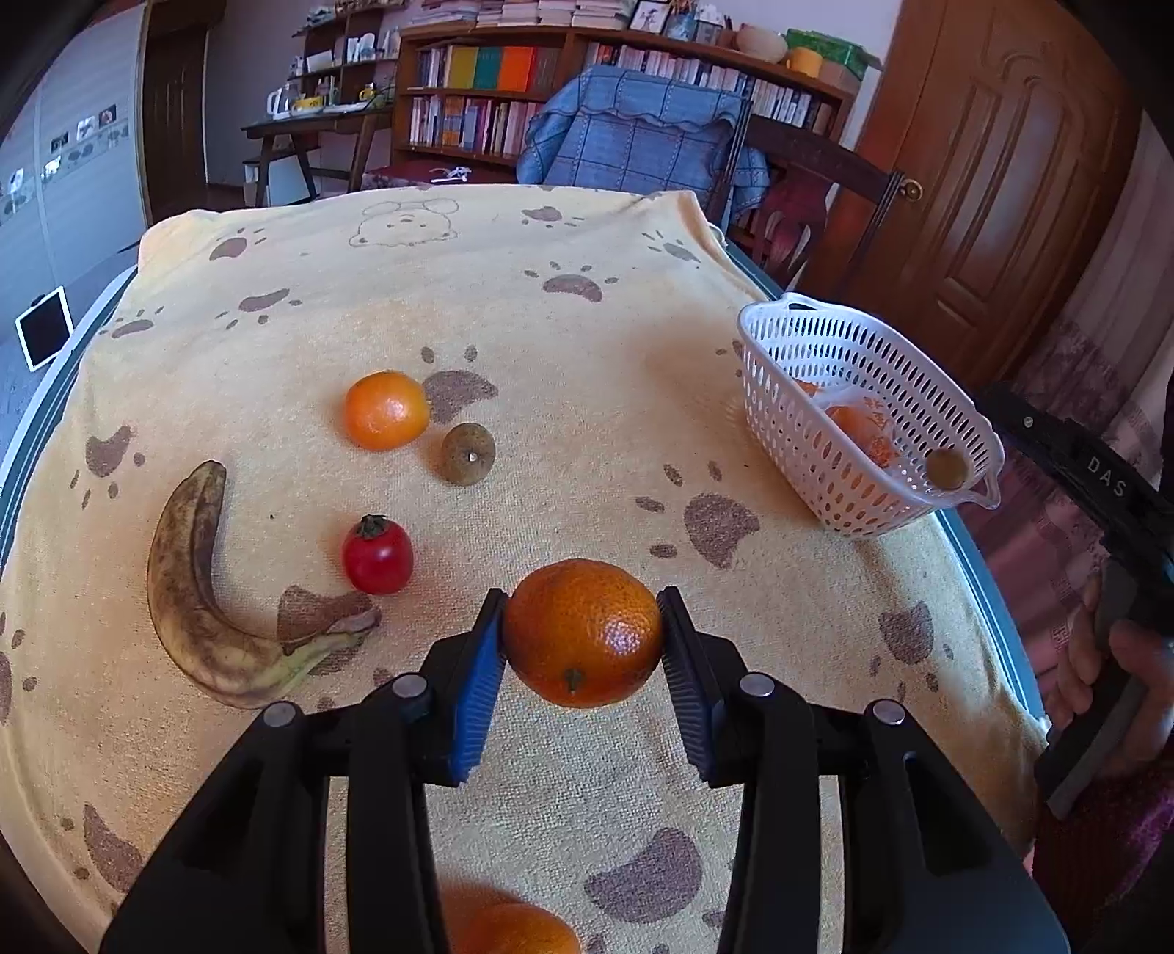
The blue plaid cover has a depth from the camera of 88.8cm.
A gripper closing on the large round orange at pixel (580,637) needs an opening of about 3.8cm.
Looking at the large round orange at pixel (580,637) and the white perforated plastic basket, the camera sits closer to the large round orange.
